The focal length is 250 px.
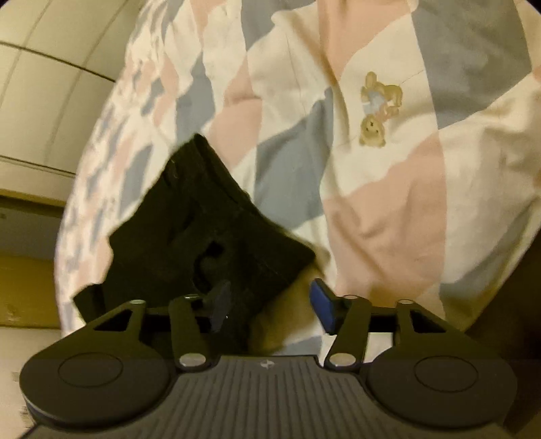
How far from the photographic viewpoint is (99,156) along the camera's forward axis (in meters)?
0.784

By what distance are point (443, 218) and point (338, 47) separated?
19.8cm

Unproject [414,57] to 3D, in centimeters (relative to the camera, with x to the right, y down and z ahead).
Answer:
(12.2, -14.2, 14.7)

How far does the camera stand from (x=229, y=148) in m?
0.326

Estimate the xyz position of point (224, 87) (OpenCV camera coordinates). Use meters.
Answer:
(-0.067, -0.216, 0.339)

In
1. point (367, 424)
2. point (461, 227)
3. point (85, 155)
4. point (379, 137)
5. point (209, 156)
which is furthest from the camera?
point (85, 155)

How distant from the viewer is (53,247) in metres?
2.643

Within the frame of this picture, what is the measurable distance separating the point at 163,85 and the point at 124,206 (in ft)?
1.007

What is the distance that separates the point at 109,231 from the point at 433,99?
0.720 m

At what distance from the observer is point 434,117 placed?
150 millimetres

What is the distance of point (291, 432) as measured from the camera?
1.38 inches

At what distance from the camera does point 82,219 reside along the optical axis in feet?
2.729

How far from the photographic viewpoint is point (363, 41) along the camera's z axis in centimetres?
18.1

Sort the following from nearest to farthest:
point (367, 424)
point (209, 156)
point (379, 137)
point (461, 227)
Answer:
point (367, 424), point (461, 227), point (379, 137), point (209, 156)

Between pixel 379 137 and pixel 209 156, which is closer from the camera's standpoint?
pixel 379 137

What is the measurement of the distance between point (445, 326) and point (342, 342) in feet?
0.127

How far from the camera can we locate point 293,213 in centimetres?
25.3

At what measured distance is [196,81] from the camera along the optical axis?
15.38 inches

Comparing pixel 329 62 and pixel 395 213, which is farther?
pixel 329 62

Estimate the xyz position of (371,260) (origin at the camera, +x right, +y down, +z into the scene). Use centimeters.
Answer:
(8.4, 2.7, 19.3)

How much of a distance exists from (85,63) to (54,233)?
2.532m

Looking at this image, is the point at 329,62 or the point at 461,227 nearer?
the point at 461,227
